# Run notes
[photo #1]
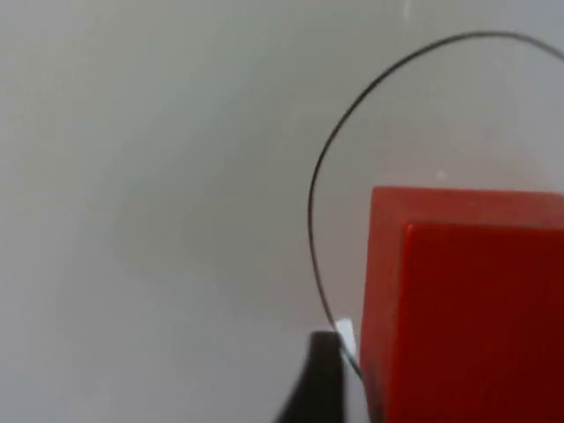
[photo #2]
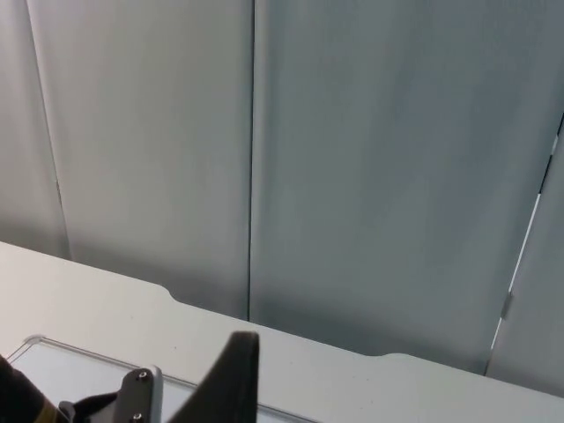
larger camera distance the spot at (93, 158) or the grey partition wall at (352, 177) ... The spot at (93, 158).
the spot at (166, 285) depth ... 1.019 meters.
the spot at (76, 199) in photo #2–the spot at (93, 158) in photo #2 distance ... 0.111 meters.
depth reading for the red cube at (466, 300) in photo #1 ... 0.093 meters.
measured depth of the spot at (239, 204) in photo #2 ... 0.859 meters.
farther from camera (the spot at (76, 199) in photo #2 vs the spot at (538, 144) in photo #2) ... The spot at (76, 199) in photo #2.
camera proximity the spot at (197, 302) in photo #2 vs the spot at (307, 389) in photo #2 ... The spot at (307, 389) in photo #2.
